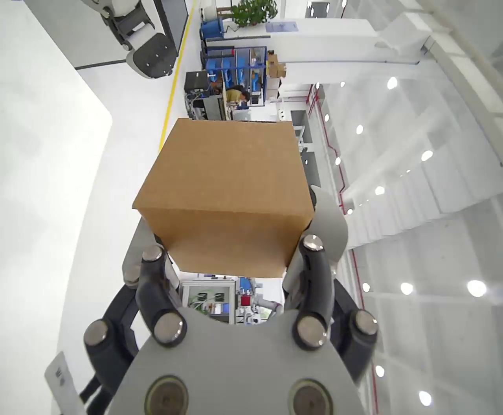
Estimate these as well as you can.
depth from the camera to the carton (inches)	3.3
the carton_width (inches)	3.0
